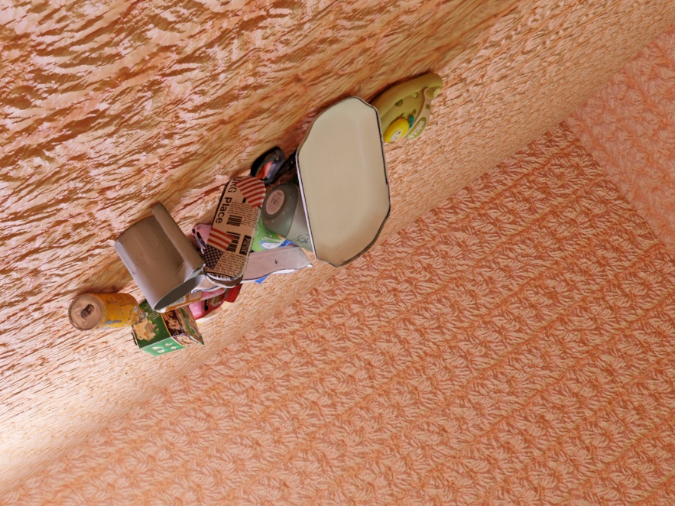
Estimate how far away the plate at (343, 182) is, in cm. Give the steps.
Edge pixels: (332, 104), (354, 259)
Actual size ≈ 23.2 cm
Size in pixels = √((354 − 332)² + (259 − 104)²) = 157 px
Focal length ≈ 700 px
Depth = focal length × actual size / size in pixels = 700 × 23.2 / 157 = 103.4 cm
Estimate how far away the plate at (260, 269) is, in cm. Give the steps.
Edge pixels: (196, 287), (307, 256)
Actual size ≈ 19.3 cm
Size in pixels = √((307 − 196)² + (287 − 256)²) = 115 px
Depth = focal length × actual size / size in pixels = 700 × 19.3 / 115 = 117.5 cm
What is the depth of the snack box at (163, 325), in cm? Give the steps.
Edge pixels: (133, 337), (202, 337)
Actual size ≈ 13.5 cm
Size in pixels = 202 − 133 = 69 px
Depth = focal length × actual size / size in pixels = 700 × 13.5 / 69 = 137.0 cm
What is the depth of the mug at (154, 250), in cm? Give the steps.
Edge pixels: (133, 224), (185, 295)
Actual size ≈ 11.6 cm
Size in pixels = √((185 − 133)² + (295 − 224)²) = 88 px
Depth = focal length × actual size / size in pixels = 700 × 11.6 / 88 = 92.3 cm
